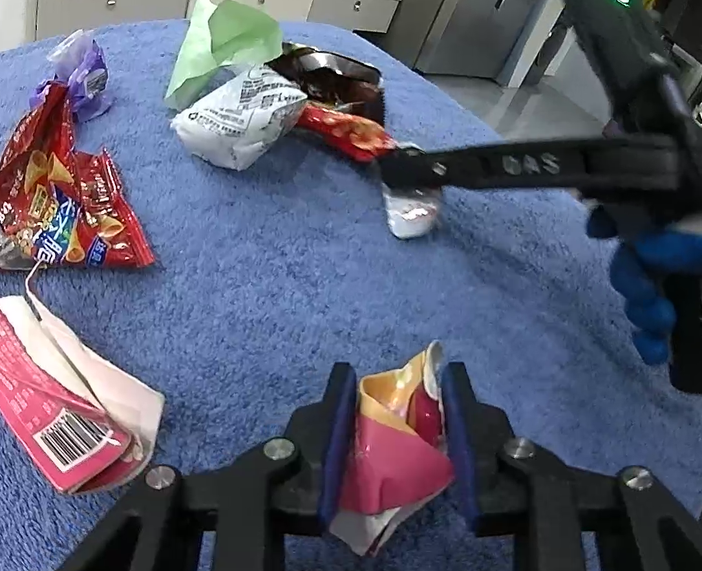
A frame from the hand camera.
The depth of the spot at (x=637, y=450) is 15.8 cm.
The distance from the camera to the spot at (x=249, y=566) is 4.9 cm.
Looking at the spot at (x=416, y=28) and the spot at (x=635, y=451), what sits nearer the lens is the spot at (x=635, y=451).
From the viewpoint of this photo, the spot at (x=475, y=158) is 14.2 cm away.
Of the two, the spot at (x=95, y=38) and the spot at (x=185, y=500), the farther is the spot at (x=95, y=38).
